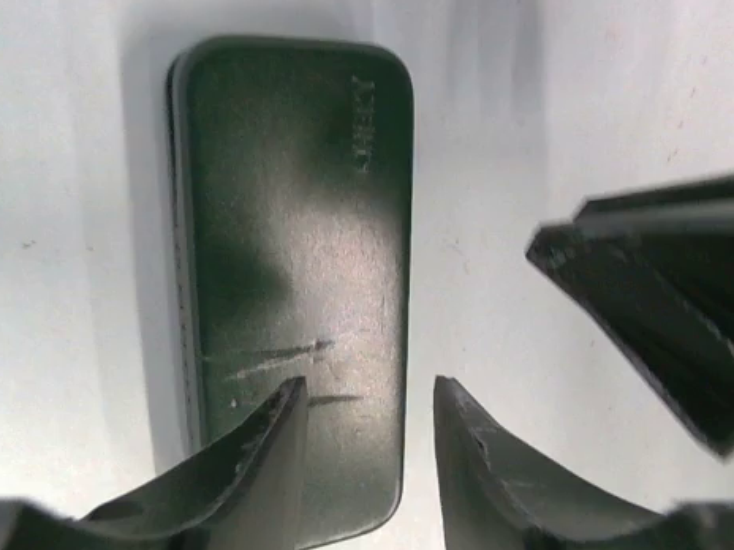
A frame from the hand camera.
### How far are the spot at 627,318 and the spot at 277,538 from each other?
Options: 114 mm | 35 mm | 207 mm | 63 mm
114 mm

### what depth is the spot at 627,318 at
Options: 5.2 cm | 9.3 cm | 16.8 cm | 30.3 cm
16.8 cm

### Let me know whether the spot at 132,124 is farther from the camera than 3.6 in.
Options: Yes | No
Yes

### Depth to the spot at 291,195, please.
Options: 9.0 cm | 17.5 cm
17.5 cm

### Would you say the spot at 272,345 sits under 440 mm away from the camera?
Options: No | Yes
Yes

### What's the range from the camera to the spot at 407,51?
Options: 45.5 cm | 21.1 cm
21.1 cm

